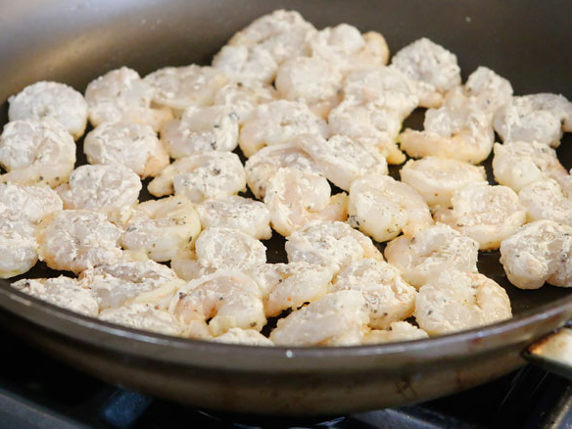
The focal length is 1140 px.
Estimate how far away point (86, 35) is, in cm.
52.0
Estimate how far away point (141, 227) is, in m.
0.434
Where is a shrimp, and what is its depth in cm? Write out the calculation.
Pixel: (131, 283)
Opposite edges: (80, 283), (184, 283)
Apparent size = 184 - 80 = 104 px
True size ≈ 3.7 cm
Distance = focal length * true size / apparent size = 1140 * 3.7 / 104 = 40.6 cm
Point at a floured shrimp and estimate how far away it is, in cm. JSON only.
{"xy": [546, 185], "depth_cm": 45.2}
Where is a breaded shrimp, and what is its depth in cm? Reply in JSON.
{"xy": [548, 256], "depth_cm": 42.4}
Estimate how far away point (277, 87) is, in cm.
51.1
